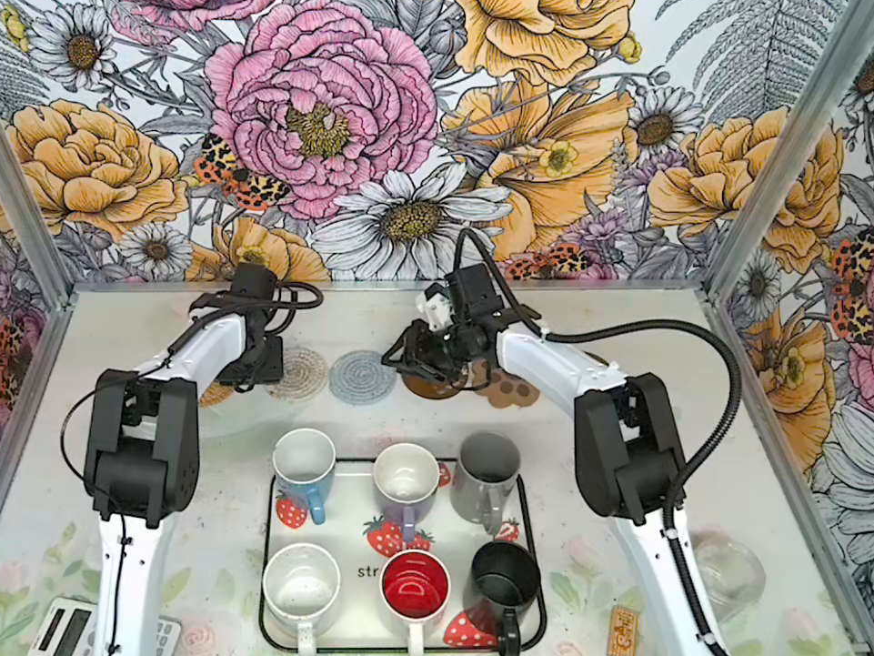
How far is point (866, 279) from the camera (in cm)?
92.6
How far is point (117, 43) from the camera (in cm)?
95.0
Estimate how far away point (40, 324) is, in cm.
123.7
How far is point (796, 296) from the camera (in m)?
1.07
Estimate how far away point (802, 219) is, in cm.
106.3
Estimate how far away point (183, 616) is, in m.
0.87
